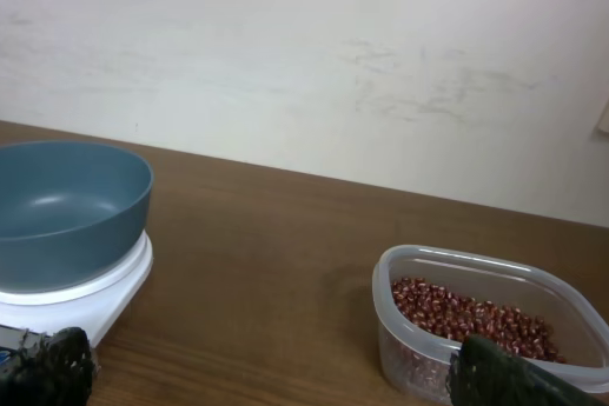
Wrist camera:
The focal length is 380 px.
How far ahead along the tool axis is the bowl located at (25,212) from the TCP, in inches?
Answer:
~9.8 inches
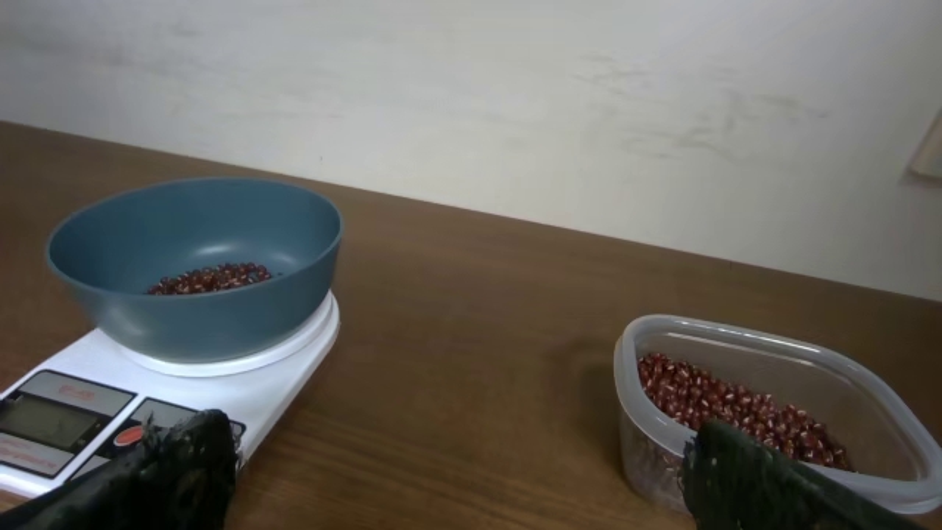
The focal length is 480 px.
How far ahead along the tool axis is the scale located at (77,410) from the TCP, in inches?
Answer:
~5.5 inches
